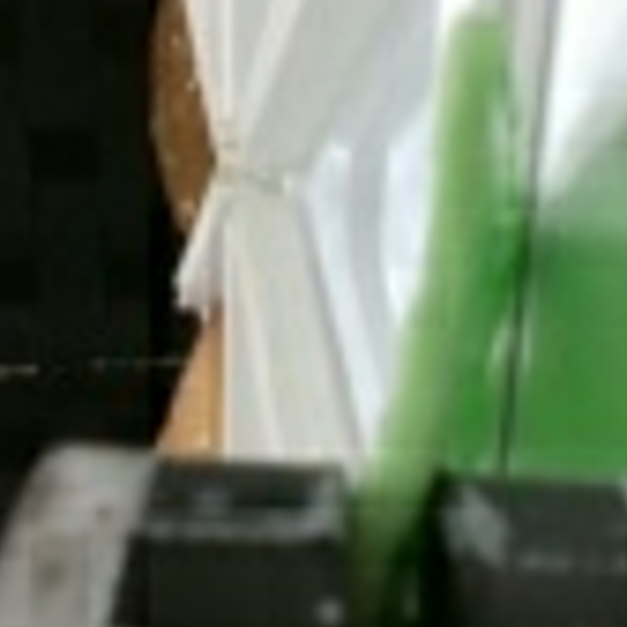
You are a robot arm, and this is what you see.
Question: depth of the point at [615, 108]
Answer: The point at [615, 108] sits 9.3 cm from the camera.

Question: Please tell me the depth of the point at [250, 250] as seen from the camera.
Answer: Seen from the camera, the point at [250, 250] lies at a depth of 17.4 cm.

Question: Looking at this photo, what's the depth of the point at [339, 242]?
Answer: The range from the camera to the point at [339, 242] is 17.1 cm.

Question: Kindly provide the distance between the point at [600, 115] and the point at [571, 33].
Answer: The actual distance between the point at [600, 115] and the point at [571, 33] is close to 1.2 cm.

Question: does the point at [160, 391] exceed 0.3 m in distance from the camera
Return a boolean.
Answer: true

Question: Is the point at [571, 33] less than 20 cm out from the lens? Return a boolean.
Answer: true

